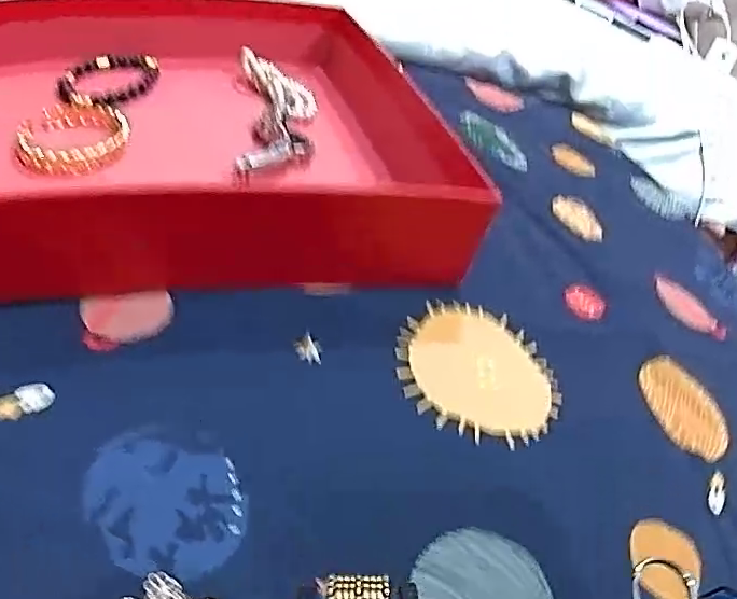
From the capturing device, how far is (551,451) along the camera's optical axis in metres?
0.24

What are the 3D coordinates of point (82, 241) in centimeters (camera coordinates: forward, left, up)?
(21.9, 10.0, 2.4)

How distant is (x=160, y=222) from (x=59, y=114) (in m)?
0.17

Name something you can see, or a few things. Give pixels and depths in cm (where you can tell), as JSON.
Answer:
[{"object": "red tray", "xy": [184, 246], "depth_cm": 23.7}, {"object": "black bead bracelet", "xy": [111, 75]}, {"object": "silver chain", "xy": [282, 103]}, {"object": "gold bracelet", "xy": [73, 138]}]

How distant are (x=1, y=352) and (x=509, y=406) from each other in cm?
19.2

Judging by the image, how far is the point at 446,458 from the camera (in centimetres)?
22.8

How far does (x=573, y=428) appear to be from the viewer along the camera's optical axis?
25.6 centimetres

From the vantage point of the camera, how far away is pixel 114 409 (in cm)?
20.6

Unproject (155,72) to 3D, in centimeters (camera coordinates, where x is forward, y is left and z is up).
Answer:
(38.4, 12.9, 14.6)

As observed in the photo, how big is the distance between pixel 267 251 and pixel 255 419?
67mm

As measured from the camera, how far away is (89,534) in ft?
0.56

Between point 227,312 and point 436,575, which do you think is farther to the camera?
point 227,312

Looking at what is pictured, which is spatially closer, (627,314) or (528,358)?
(528,358)

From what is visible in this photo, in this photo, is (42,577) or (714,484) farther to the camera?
(714,484)

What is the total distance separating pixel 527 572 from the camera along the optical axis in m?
0.20

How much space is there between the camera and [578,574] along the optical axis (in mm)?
206

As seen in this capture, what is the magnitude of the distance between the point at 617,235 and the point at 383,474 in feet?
0.83

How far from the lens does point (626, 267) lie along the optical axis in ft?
1.20
